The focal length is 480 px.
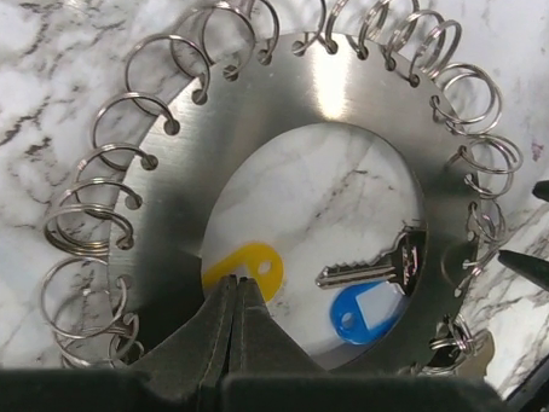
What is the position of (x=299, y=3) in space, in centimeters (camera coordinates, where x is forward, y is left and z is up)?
(14.3, -0.7, 6.0)

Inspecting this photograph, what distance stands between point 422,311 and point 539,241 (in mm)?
75

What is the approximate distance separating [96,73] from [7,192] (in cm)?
3.8

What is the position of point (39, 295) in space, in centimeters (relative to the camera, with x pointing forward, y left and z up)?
(12.8, 6.6, -2.5)

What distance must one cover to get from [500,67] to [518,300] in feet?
0.357

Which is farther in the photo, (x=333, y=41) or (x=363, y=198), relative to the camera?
(x=363, y=198)

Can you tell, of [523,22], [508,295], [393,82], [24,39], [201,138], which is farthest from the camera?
[508,295]

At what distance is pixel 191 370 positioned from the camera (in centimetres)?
7.7

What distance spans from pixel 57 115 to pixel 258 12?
0.063 meters

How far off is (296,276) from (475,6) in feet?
0.375

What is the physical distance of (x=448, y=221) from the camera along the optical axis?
0.607 feet

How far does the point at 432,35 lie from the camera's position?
16.7 cm

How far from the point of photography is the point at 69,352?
0.135m

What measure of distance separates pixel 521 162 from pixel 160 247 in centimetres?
15.4

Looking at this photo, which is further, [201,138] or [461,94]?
[461,94]

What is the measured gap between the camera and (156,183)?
5.29 inches

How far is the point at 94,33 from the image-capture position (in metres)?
0.121

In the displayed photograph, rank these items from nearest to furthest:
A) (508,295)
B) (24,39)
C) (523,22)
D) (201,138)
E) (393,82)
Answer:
(24,39), (201,138), (393,82), (523,22), (508,295)

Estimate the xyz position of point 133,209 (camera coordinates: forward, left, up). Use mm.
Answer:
(133, 40, -1)

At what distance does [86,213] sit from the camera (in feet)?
0.423

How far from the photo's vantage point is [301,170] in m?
0.156

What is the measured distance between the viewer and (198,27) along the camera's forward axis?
132mm
